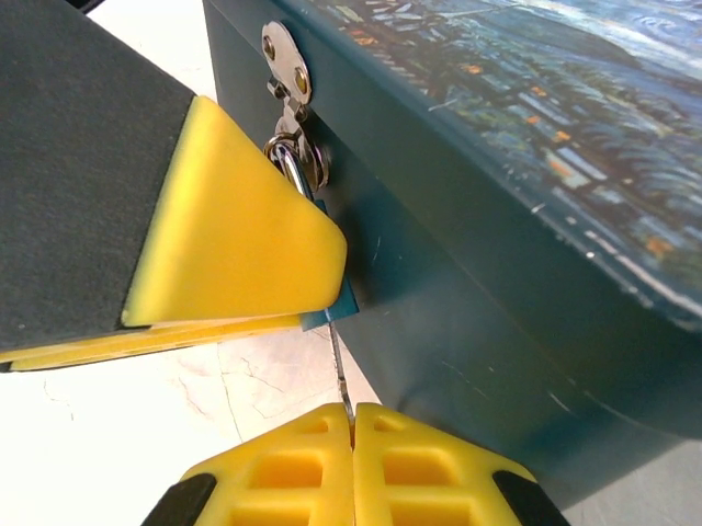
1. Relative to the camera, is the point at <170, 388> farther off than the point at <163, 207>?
yes
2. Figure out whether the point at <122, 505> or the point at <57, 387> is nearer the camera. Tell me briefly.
The point at <122, 505> is in front.
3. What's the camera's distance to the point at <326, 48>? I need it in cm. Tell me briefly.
Estimated at 7.5 cm.
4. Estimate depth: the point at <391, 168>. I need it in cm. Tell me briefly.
Estimated at 7.1 cm.
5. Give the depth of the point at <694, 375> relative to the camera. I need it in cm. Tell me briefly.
The depth is 3.7 cm.
